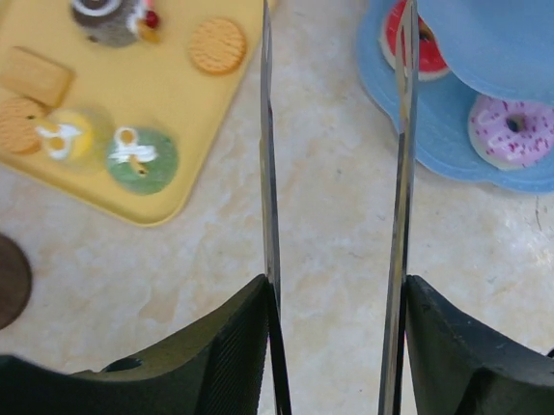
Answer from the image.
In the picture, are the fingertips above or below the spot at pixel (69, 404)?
Above
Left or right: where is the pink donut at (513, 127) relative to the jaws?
Right
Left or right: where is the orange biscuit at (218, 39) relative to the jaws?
Left
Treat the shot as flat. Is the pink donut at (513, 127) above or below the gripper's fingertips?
Above
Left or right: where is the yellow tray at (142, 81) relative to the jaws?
Left
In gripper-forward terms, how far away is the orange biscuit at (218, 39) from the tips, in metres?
Approx. 0.267 metres
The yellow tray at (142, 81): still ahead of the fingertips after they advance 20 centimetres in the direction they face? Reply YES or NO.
YES
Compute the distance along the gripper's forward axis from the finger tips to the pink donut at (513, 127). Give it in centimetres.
Approx. 18.9 centimetres
